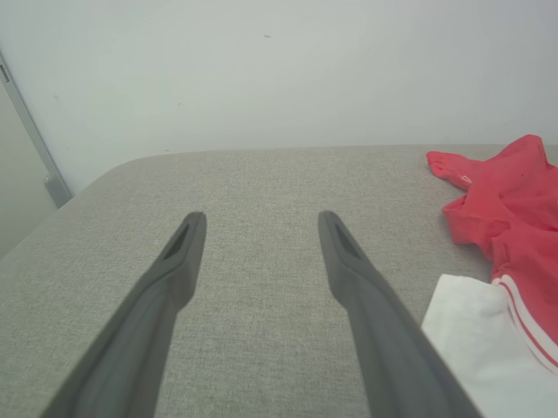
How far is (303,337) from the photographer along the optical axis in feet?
0.66

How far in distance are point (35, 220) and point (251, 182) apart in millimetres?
694

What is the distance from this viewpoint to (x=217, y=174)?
16.29 inches

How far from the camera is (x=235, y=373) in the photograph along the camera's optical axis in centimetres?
18.7

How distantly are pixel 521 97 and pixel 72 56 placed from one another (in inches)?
37.39

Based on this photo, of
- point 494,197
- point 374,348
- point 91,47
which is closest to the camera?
point 374,348

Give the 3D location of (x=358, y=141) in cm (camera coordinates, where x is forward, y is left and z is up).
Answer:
(63.8, -17.9, 15.1)

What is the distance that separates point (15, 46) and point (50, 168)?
0.996 feet

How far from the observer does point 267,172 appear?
40.6 centimetres

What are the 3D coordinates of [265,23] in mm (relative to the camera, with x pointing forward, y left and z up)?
(524, 26, 354)

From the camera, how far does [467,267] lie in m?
0.23

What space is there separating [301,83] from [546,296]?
52.3cm

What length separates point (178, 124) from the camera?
0.66m

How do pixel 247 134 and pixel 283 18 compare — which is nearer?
pixel 283 18

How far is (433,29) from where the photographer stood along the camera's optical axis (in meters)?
0.50

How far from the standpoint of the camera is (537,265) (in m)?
0.20

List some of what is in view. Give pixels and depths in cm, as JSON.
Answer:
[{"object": "garment", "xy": [552, 244], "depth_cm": 22.2}]
